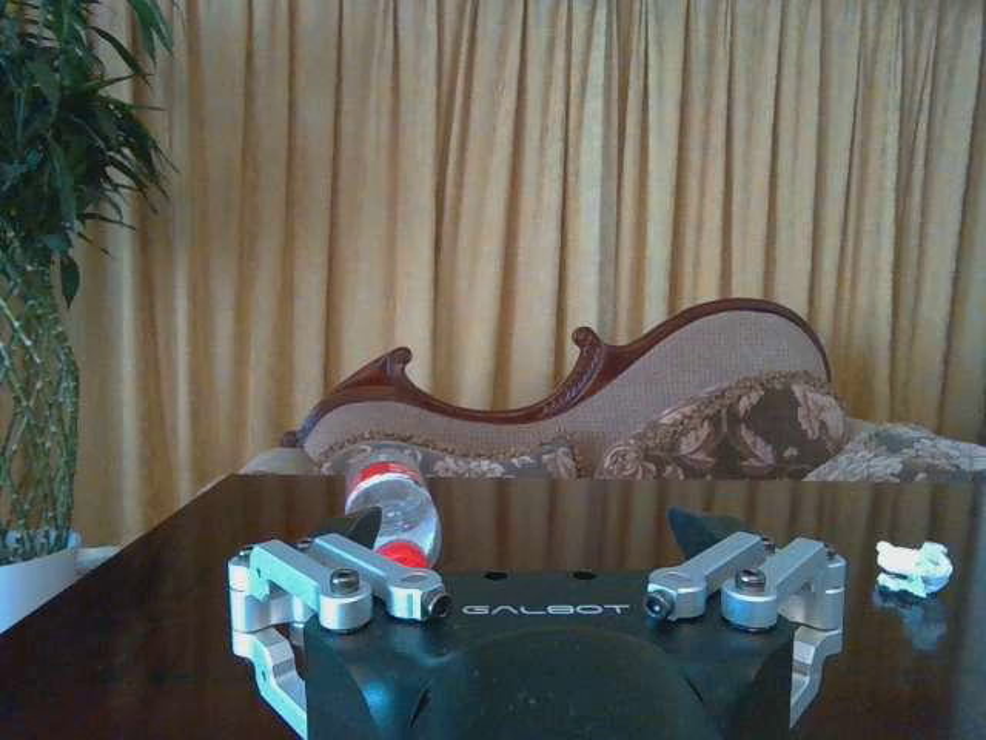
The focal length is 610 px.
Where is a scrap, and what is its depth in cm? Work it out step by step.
Position in the image: (914, 565)
Edge pixels: (914, 548), (914, 598)
Span in the image = 598 - 548 = 50 px
Physical span ≈ 3.3 cm
Depth = focal length · physical span / span in the image = 610 · 3.3 / 50 = 40.3 cm
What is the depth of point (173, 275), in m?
2.211
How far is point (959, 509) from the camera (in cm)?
58.0
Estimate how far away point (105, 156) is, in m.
1.750
